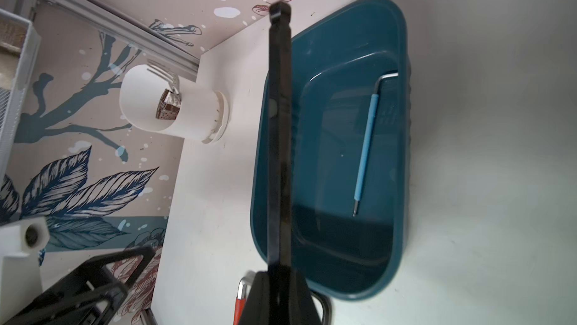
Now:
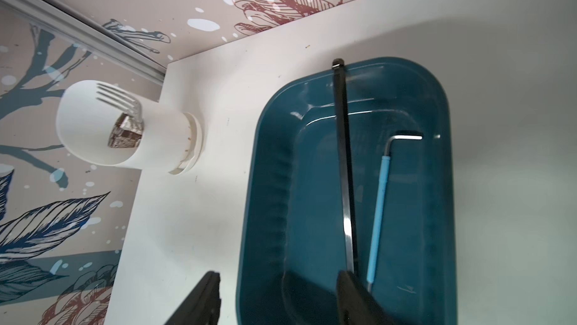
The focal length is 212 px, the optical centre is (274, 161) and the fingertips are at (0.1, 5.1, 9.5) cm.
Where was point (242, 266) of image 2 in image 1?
[254, 191]
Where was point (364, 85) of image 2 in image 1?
[353, 30]
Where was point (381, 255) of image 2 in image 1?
[366, 178]
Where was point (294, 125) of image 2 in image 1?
[300, 81]
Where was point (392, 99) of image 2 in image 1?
[377, 41]
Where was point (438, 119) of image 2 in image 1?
[398, 39]
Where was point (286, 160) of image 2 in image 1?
[294, 112]
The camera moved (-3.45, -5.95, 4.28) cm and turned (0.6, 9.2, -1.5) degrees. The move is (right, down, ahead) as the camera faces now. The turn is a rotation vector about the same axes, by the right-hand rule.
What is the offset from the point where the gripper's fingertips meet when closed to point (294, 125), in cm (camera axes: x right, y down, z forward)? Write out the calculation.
In image 1: (300, 81)
Lens distortion: small, but non-square pixels can throw off triangulation
Depth by eye ≈ 25.0 cm
Right of the camera ≈ 2.3 cm
Down from the camera ≈ -3.9 cm
From the fingertips = (right, down, depth) - fingertips = (2.3, -3.9, 25.0) - (0.1, 5.1, 9.5) = (2.2, -9.0, 15.5) cm
Would closing now pinch that exact spot? no
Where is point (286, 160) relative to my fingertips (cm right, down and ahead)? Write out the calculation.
In image 1: (294, 112)
Lens distortion: small, but non-square pixels can throw off triangulation
Depth by eye ≈ 25.3 cm
Right of the camera = (x - centre x) · depth / focal length = (286 - 274) · 25.3 / 212 = 1.4 cm
Down from the camera = (y - centre y) · depth / focal length = (160 - 161) · 25.3 / 212 = -0.1 cm
From the fingertips = (right, down, depth) - fingertips = (1.4, -0.1, 25.3) - (0.1, 5.1, 9.5) = (1.3, -5.2, 15.8) cm
Would closing now pinch that exact spot? no
